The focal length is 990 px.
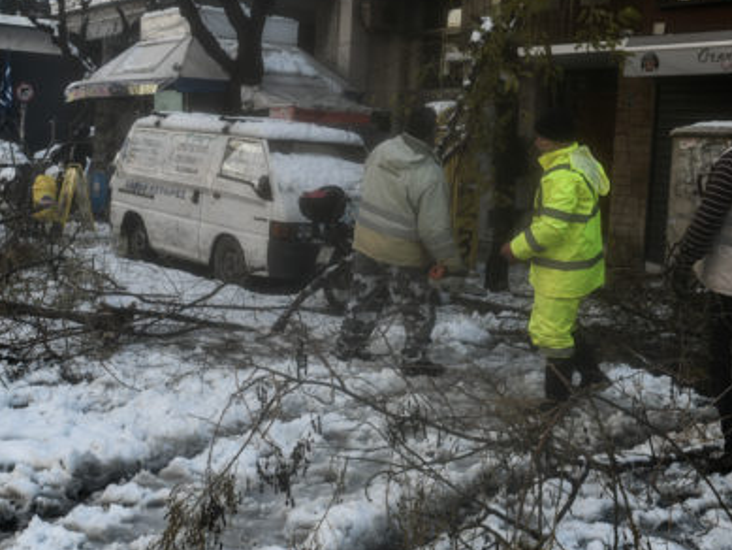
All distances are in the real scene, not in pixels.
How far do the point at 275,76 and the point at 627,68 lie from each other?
7092 mm

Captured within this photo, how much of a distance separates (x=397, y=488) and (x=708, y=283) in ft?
5.91

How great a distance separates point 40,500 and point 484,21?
23.5 feet

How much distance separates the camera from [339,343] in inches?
256

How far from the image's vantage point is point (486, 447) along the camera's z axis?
384 centimetres

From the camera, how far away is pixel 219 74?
62.9ft

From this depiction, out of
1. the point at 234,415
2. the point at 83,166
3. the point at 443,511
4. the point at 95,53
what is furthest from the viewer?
the point at 95,53

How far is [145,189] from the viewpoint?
11821 millimetres

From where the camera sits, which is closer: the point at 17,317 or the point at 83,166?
the point at 17,317

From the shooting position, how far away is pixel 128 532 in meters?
4.09

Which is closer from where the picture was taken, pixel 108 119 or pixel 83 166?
pixel 83 166

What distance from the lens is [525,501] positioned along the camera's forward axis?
358cm

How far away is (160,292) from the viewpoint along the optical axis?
733 cm

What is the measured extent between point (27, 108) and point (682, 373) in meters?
36.5

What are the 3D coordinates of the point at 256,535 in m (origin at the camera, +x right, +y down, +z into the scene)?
(-0.45, 1.06, 4.10)

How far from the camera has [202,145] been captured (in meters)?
11.0

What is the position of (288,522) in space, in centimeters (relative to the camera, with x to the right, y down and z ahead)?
(-32, 103, 421)

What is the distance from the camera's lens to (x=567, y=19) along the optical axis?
15.5 m

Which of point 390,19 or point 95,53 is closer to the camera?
point 390,19

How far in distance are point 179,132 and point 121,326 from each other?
544 cm

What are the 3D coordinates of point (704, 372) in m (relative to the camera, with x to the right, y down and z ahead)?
(1.78, 0.50, 5.35)

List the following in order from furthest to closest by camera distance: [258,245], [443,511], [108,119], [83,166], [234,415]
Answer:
[108,119], [83,166], [258,245], [234,415], [443,511]

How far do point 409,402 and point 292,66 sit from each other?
15.2m
